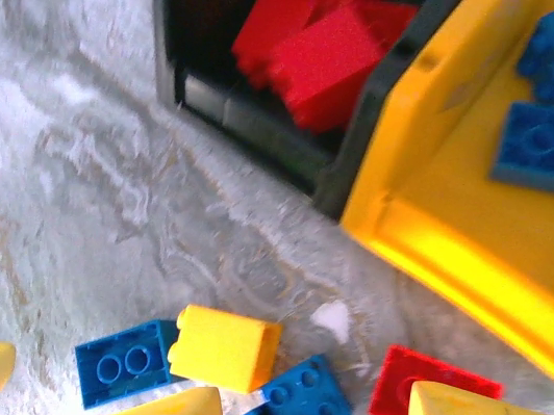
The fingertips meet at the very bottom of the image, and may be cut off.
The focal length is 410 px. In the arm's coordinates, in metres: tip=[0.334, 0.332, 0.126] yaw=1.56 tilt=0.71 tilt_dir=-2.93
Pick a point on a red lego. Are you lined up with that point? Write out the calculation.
Red lego: at (395, 383)
Going straight down, the gripper lands at: (357, 376)
Error right in the picture ≈ 0.018 m
Error up in the picture ≈ -0.002 m
Picture right, in the arm's axes = (cos(yaw), sin(yaw)) = (cos(1.56), sin(1.56)) = (0.011, 1.000)
Picture up, in the arm's axes = (-sin(yaw), cos(yaw)) = (-1.000, 0.011)
Move = error right * picture right + error up * picture up = 0.018 * (0.011, 1.000) + (-0.002) * (-1.000, 0.011) = (0.002, 0.018) m
Target = tip + move = (0.334, 0.332) + (0.002, 0.018) = (0.336, 0.350) m
Distance to move = sqrt(0.002^2 + 0.018^2) = 0.018 m
Lined up (within 0.02 m)? 0.018 < 0.02, so yes
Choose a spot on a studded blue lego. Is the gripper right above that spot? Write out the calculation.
Studded blue lego: at (305, 400)
Going straight down, the gripper lands at: (357, 376)
Error right in the picture ≈ -0.022 m
Error up in the picture ≈ -0.009 m
Picture right, in the arm's axes = (cos(yaw), sin(yaw)) = (cos(1.56), sin(1.56)) = (0.011, 1.000)
Picture up, in the arm's axes = (-sin(yaw), cos(yaw)) = (-1.000, 0.011)
Move = error right * picture right + error up * picture up = -0.022 * (0.011, 1.000) + (-0.009) * (-1.000, 0.011) = (0.009, -0.022) m
Target = tip + move = (0.334, 0.332) + (0.009, -0.022) = (0.343, 0.310) m
Distance to move = sqrt(0.009^2 + (-0.022)^2) = 0.024 m
Lined up (within 0.02 m)? 0.024 >= 0.02, so no
